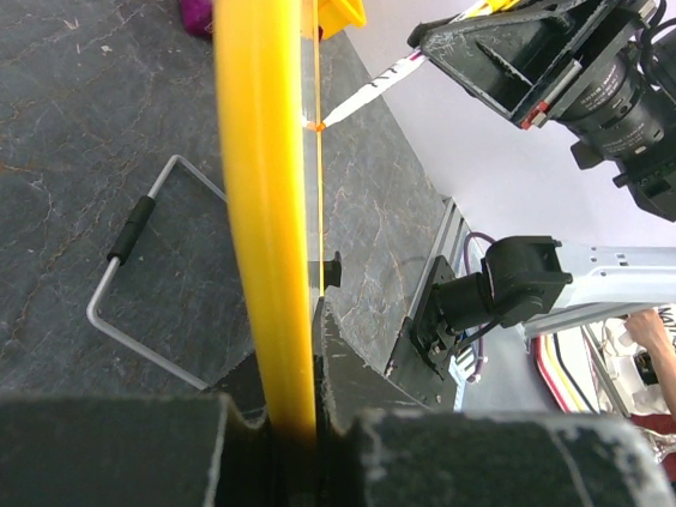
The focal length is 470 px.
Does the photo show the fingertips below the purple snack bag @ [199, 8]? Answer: Yes.
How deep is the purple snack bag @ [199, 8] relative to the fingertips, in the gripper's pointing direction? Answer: 32.4 centimetres or so.
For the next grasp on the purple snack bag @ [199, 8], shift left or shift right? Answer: It's left for the purple snack bag @ [199, 8].
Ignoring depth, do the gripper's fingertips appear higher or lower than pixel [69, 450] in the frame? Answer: In the frame, the gripper's fingertips appear higher than pixel [69, 450].
